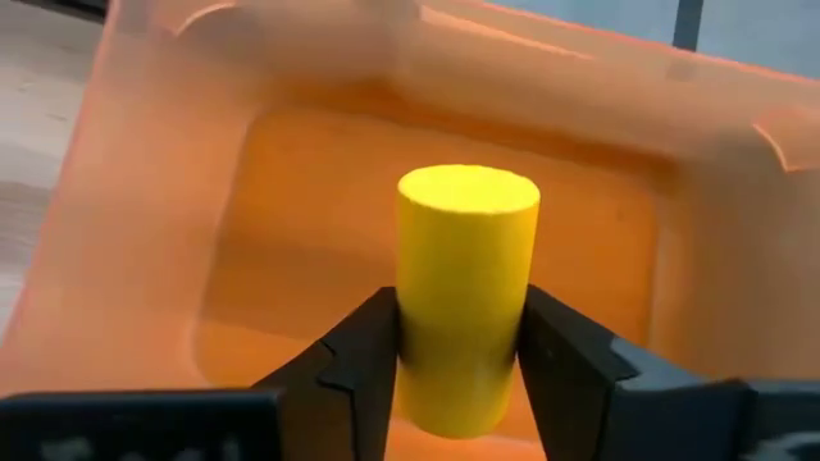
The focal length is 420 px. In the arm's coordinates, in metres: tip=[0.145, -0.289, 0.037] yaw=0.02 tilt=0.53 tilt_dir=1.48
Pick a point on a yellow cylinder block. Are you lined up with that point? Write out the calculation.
Yellow cylinder block: pixel (464, 288)
Spot straight below the gripper: (458, 303)
Error right in the picture ~ -0.003 m
Error up in the picture ~ 0.003 m
Picture right, in the arm's axes = (cos(yaw), sin(yaw)) = (cos(0.02), sin(0.02)) = (1.000, 0.020)
Picture up, in the arm's axes = (-sin(yaw), cos(yaw)) = (-0.020, 1.000)
Move = error right * picture right + error up * picture up = -0.003 * (1.000, 0.020) + 0.003 * (-0.020, 1.000) = (-0.003, 0.003) m
New position = tip + move = (0.145, -0.289) + (-0.003, 0.003) = (0.142, -0.286) m
Distance to move = sqrt((-0.003)**2 + 0.003**2) = 0.004 m
Lined up (within 0.02 m)? 0.004 < 0.02, so yes
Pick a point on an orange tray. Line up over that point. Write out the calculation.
Orange tray: pixel (256, 219)
Spot straight below the gripper: (458, 303)
Error right in the picture ~ -0.068 m
Error up in the picture ~ 0.030 m
Picture right, in the arm's axes = (cos(yaw), sin(yaw)) = (cos(0.02), sin(0.02)) = (1.000, 0.020)
Picture up, in the arm's axes = (-sin(yaw), cos(yaw)) = (-0.020, 1.000)
Move = error right * picture right + error up * picture up = -0.068 * (1.000, 0.020) + 0.030 * (-0.020, 1.000) = (-0.069, 0.029) m
New position = tip + move = (0.145, -0.289) + (-0.069, 0.029) = (0.076, -0.260) m
Distance to move = sqrt((-0.069)**2 + 0.029**2) = 0.075 m
Already lined up (within 0.02 m)? 0.075 >= 0.02, so no
